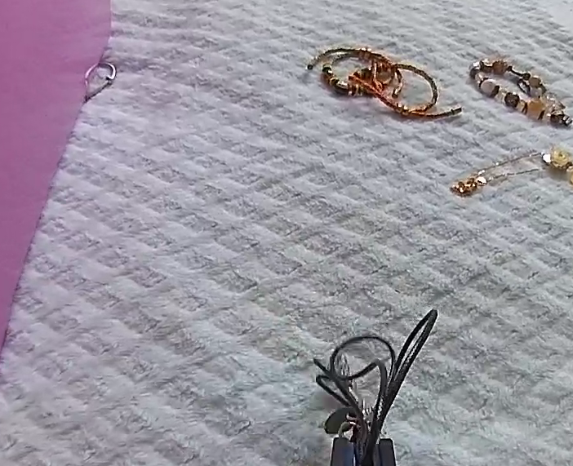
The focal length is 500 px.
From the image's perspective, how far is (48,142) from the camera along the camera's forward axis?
24.5cm

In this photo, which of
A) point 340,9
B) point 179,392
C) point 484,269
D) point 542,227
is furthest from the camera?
point 340,9

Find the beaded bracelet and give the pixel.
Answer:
(517, 88)

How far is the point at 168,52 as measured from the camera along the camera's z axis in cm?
33.8

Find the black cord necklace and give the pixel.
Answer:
(375, 366)

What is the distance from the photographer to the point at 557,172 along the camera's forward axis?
0.273m

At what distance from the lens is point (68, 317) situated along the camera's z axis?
0.674 ft

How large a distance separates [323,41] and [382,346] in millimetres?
243

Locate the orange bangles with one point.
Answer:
(383, 80)

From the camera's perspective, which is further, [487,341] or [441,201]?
[441,201]

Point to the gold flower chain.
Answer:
(526,174)

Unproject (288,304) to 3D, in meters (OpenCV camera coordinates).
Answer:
(0.001, 0.030, 0.210)

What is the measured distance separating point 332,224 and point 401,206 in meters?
0.037

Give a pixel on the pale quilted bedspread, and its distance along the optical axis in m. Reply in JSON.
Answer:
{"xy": [215, 272], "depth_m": 0.221}

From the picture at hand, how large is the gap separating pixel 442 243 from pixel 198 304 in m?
0.117

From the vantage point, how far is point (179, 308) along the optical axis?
208mm

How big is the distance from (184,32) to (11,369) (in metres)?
0.266

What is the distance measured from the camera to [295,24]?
36.4cm

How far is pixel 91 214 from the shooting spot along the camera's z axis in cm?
24.4

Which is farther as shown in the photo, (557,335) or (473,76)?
(473,76)

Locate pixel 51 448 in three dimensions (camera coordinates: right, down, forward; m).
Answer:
(-0.096, 0.078, 0.168)

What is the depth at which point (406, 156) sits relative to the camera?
0.272m
